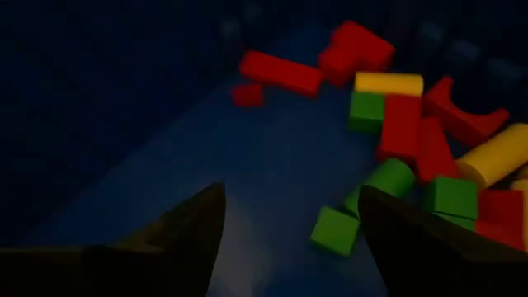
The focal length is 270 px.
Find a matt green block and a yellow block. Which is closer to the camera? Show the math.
Matt green block: pixel (451, 193), depth: about 20.5 cm
Yellow block: pixel (380, 82), depth: about 25.7 cm
Compare the depths: 20.5 < 25.7
Closer to the camera: matt green block
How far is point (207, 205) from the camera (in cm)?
8.5
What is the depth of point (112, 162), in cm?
27.7
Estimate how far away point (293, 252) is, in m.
0.231
